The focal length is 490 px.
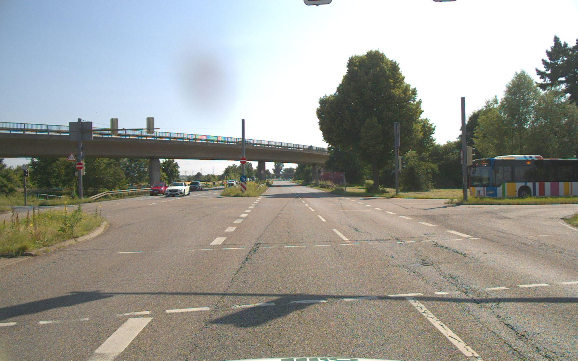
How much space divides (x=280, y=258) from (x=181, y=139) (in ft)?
211

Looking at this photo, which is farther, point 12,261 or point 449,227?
point 449,227

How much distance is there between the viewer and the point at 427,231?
14385mm

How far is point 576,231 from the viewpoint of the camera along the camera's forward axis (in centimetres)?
1438

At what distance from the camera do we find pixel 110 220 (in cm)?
1836

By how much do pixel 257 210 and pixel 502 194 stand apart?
18.0 m

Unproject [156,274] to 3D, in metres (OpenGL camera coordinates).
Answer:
(-2.21, -1.49, -7.83)

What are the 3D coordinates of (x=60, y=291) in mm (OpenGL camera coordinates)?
(-3148, -1474, -6570)

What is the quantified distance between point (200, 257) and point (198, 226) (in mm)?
6442

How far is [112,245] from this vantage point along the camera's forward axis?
1134 centimetres

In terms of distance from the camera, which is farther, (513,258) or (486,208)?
(486,208)

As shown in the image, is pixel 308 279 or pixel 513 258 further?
pixel 513 258

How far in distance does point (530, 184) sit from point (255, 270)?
3058cm

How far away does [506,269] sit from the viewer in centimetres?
829

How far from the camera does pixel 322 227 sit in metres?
15.6

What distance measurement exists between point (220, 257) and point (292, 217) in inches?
415

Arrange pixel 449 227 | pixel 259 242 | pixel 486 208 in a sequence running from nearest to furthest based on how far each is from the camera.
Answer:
pixel 259 242 < pixel 449 227 < pixel 486 208

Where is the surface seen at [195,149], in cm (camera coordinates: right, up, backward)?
(-1554, 426, -7672)

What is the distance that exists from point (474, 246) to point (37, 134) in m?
52.9

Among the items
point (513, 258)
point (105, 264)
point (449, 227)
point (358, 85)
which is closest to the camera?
point (105, 264)

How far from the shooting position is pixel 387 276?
767 centimetres

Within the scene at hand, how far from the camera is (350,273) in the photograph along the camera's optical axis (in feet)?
25.9

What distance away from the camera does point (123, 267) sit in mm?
8477
